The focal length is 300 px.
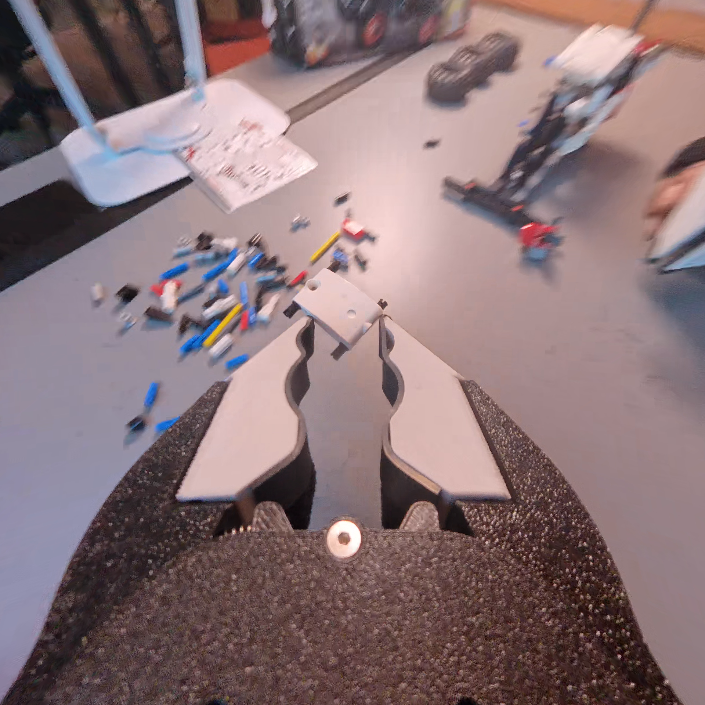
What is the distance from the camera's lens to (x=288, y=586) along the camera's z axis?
0.046m

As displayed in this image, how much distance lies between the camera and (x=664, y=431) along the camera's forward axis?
0.184 metres

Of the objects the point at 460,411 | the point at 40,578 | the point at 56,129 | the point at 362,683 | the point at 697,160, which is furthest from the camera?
the point at 56,129

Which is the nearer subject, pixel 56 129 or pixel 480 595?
pixel 480 595

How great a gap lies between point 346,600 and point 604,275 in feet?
0.992

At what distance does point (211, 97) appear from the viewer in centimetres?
37.9

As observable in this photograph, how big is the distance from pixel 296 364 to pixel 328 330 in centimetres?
4.4

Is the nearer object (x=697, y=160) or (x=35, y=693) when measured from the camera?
(x=35, y=693)

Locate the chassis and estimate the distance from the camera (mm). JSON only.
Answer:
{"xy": [553, 145], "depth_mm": 266}

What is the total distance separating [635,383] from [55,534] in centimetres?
36.4

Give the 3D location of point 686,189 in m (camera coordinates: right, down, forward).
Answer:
(0.219, -0.107, 0.194)

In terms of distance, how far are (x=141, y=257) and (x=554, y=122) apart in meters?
0.386

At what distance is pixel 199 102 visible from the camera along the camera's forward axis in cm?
36.7

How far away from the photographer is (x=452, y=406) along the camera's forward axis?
86 mm

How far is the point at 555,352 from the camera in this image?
0.691 ft

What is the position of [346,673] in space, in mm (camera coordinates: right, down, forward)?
(-1, 42, 38)

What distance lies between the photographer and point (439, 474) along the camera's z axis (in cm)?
6.8

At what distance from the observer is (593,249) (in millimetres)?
254
